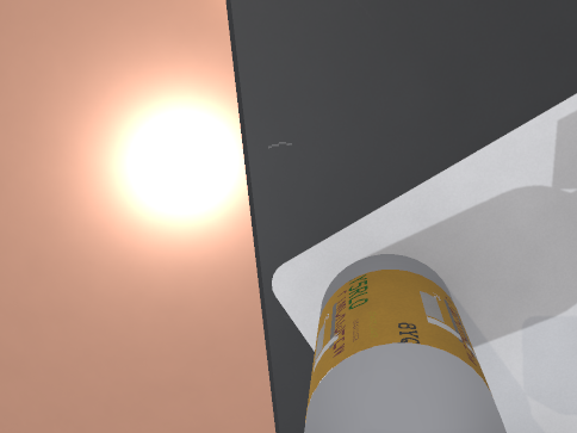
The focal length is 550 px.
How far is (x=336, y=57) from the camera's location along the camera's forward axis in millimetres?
175

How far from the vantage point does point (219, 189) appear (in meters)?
0.888

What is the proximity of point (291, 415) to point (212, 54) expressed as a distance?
70.5 centimetres

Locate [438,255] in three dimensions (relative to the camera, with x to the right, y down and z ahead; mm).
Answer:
(53, 14, 188)

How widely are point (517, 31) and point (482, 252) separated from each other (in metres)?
0.073

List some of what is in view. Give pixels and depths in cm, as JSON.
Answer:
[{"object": "bottle", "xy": [404, 381], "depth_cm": 11.6}]

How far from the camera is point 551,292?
0.187m

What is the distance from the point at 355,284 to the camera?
172 millimetres

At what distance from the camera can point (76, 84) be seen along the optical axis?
869mm

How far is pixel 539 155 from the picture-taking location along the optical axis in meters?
0.174

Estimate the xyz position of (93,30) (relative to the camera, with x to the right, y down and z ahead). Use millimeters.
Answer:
(-283, -272, 844)

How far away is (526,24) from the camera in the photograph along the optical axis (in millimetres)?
165

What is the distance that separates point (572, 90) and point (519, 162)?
28mm

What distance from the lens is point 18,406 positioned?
104.7cm
